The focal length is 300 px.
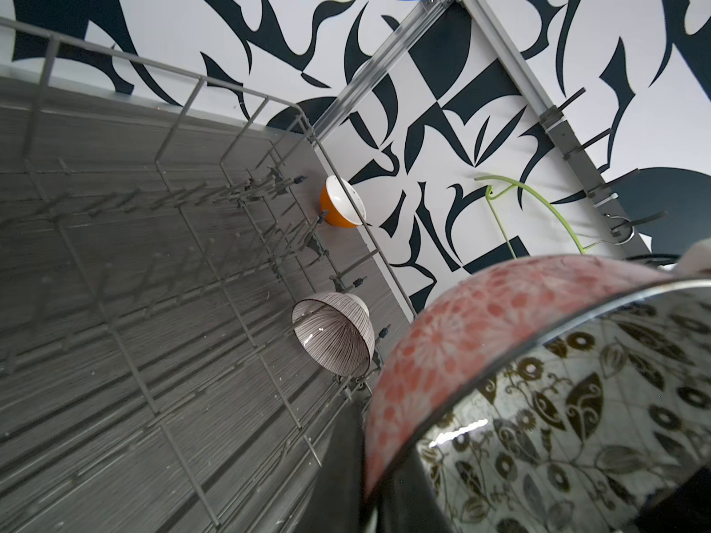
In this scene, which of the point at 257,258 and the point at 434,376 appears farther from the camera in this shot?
the point at 257,258

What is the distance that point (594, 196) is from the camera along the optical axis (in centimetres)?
52.1

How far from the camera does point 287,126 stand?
0.696 m

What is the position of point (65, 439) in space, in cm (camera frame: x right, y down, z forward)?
(-22.2, 12.4, 24.1)

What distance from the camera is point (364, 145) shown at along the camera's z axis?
73.9cm

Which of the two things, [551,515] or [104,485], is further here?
[104,485]

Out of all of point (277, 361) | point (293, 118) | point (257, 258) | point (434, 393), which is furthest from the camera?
point (293, 118)

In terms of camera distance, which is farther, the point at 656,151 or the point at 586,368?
the point at 656,151

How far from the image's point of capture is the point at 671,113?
471mm

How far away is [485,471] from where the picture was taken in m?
0.122

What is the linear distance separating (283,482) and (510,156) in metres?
0.645

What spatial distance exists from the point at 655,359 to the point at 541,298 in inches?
2.89

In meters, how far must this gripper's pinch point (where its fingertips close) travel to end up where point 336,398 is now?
0.373

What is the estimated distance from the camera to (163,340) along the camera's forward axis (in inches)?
12.57

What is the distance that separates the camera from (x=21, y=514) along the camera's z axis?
21.3 cm

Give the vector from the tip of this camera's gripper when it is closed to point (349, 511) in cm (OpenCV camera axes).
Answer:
(-0.5, -0.2, -3.6)

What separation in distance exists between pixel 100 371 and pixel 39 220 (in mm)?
145

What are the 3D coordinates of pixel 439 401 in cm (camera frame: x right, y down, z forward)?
(1.8, 2.6, 6.3)

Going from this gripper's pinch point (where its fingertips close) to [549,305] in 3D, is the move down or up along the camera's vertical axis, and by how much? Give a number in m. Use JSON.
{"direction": "up", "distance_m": 0.039}

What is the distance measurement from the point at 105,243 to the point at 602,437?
418 mm

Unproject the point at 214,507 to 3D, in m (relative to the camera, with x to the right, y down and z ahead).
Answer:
(-0.131, 0.210, 0.291)

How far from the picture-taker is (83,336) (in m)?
0.274

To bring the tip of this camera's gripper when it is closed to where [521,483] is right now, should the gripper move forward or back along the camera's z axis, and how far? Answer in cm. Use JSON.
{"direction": "forward", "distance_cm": 2.3}

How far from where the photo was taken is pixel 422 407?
0.065 m

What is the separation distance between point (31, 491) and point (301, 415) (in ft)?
0.782

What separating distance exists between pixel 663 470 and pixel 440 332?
104mm

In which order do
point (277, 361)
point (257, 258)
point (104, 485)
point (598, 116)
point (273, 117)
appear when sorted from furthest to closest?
point (273, 117) → point (598, 116) → point (257, 258) → point (277, 361) → point (104, 485)
